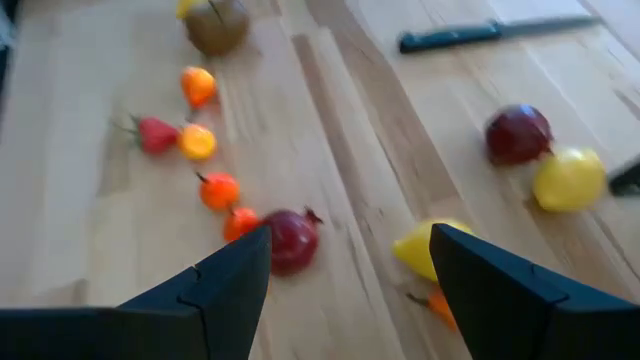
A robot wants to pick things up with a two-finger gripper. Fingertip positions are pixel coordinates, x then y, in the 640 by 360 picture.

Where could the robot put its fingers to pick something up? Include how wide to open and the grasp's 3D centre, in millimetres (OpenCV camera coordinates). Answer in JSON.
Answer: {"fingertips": [[177, 108], [225, 77]], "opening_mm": 58, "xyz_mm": [-126, -89, 325]}

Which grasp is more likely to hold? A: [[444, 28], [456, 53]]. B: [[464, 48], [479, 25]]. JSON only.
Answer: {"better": "A", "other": "slips"}

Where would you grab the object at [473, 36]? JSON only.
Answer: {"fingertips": [[428, 68], [438, 20]]}

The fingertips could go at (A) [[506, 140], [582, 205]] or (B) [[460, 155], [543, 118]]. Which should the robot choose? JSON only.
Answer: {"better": "B", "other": "finger_hits_object"}

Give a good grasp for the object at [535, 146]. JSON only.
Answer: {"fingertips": [[458, 145], [554, 129]]}

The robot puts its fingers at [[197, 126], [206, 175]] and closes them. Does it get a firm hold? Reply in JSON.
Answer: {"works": true}

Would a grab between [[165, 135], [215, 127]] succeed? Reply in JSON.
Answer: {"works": false, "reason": "slips"}

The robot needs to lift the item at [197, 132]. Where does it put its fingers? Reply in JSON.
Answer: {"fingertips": [[178, 166], [225, 133]]}

